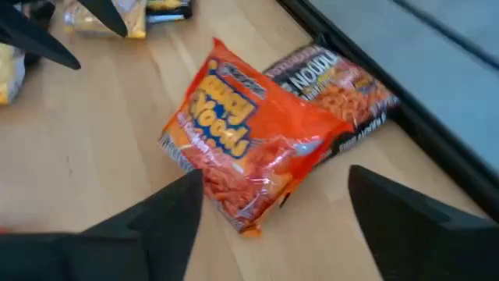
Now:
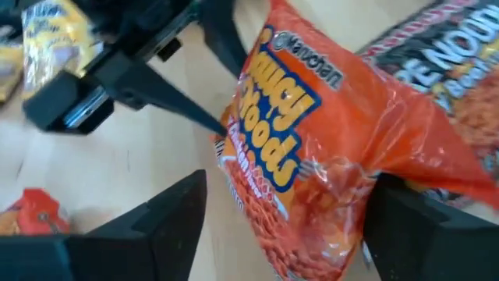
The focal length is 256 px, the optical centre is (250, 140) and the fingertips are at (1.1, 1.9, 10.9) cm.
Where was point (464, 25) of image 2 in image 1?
[309, 65]
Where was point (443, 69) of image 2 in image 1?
[299, 89]
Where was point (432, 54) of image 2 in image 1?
[294, 80]
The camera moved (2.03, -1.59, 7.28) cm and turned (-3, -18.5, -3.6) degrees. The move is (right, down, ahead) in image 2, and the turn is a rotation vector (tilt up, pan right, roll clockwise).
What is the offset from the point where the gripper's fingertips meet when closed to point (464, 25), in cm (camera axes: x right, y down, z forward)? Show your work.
Same point in image 1: (309, 65)
Lens distortion: small
With the camera's turn undone = (309, 65) rotated by (3, 18.5, 3.6) degrees = (415, 45)
Disparity in x = 415 - 464 = -49 px
Pixels from centre = 415 - 250 = 165 px
Depth = (focal length × move right - pixels from centre × move ahead) / disparity = (256 × 2.03 - 165 × 7.28) / (-49) = (519.68 - 1201.2) / (-49) = -681.52 / (-49) = 13.9 cm
Right of the camera ≈ 11.8 cm
Down from the camera ≈ -6.4 cm
Offset = (right, down, depth) - fingertips = (11.8, -6.4, 13.9) - (1.1, 1.9, 10.9) = (10.7, -8.3, 3.0) cm
If I closed now, would that point be between the fingertips? no
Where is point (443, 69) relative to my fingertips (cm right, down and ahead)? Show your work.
Same point in image 1: (299, 89)
Lens distortion: small
With the camera's turn undone = (299, 89) rotated by (3, 18.5, 3.6) degrees = (399, 74)
Disparity in x = 399 - 443 = -44 px
Pixels from centre = 399 - 250 = 149 px
Depth = (focal length × move right - pixels from centre × move ahead) / disparity = (256 × 2.03 - 149 × 7.28) / (-44) = (519.68 - 1084.72) / (-44) = -565.04 / (-44) = 12.8 cm
Right of the camera = (x - centre x) × depth / focal length = (443 - 250) × 12.8 / 256 = 9.7 cm
Down from the camera = (y - centre y) × depth / focal length = (69 - 140) × 12.8 / 256 = -3.6 cm
Offset = (right, down, depth) - fingertips = (9.7, -3.6, 12.8) - (1.1, 1.9, 10.9) = (8.6, -5.5, 1.9) cm
If I closed now, would that point be between the fingertips? no
